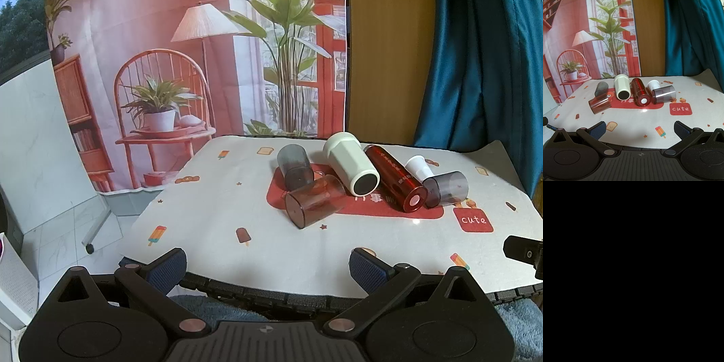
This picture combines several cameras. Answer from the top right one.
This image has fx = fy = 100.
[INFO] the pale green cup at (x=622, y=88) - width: 7 centimetres
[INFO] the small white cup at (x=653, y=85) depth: 46 centimetres
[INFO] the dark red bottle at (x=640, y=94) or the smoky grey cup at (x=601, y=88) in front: The dark red bottle
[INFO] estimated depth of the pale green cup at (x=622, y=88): 45 centimetres
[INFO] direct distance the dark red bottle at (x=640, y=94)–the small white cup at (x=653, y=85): 9 centimetres
